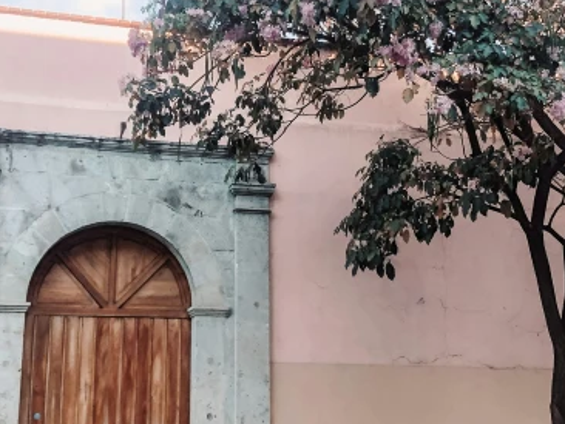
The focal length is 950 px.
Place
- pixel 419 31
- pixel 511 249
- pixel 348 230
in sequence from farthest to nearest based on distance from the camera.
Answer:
pixel 511 249, pixel 348 230, pixel 419 31

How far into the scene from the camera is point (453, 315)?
847cm

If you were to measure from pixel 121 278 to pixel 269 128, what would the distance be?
1.81 metres

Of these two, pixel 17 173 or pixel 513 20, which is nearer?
pixel 513 20

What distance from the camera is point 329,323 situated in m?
8.13

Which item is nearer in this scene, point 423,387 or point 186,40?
point 186,40

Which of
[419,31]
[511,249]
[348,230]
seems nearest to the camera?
[419,31]

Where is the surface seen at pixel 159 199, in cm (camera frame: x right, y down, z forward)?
(-102, -10, 787)

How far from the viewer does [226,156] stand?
8.10 metres

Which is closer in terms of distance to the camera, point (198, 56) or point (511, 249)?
point (198, 56)

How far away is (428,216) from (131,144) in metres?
2.64

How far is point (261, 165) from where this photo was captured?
26.8 feet

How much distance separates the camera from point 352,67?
20.8 feet

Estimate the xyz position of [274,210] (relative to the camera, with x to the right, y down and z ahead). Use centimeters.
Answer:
(-7, -2, 816)

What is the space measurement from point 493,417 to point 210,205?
10.0 ft

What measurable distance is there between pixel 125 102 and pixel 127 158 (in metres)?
0.49

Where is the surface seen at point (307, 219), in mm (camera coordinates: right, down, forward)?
(221, 64, 8228)

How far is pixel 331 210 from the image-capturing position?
830 centimetres

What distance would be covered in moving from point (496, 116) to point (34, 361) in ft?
13.2

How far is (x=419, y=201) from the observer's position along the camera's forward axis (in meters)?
6.90

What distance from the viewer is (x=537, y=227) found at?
23.2ft

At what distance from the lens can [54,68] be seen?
7.81m

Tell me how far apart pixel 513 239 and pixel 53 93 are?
433 cm
